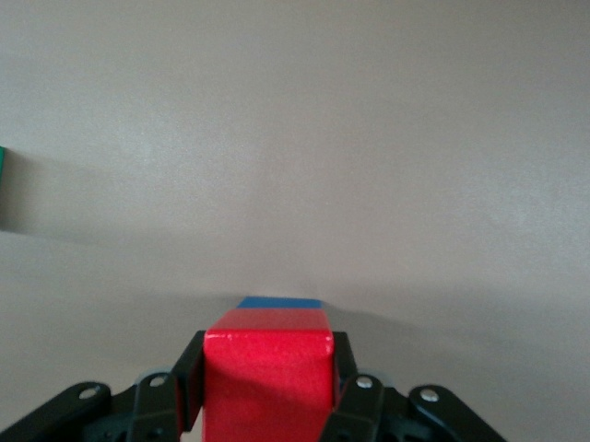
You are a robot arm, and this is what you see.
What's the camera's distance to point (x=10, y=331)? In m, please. 0.242
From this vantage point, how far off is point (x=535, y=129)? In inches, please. 8.8
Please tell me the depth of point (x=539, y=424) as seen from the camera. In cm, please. 22.2
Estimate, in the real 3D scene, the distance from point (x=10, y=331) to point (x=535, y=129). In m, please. 0.373
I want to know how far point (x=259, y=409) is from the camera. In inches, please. 5.5
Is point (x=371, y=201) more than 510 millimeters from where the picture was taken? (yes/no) no
